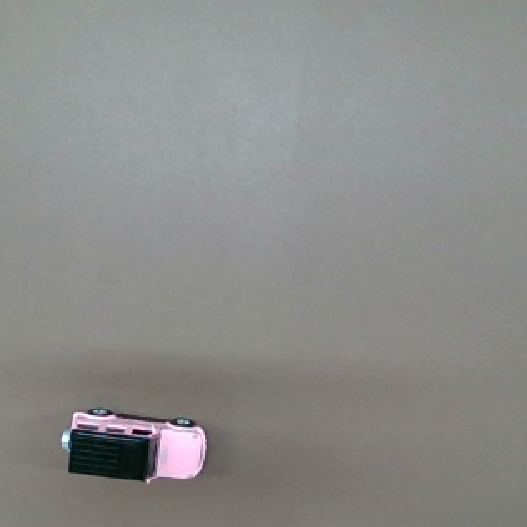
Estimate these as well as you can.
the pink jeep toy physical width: 2.2 inches
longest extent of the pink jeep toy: 5.1 inches
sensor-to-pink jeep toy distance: 22.7 inches
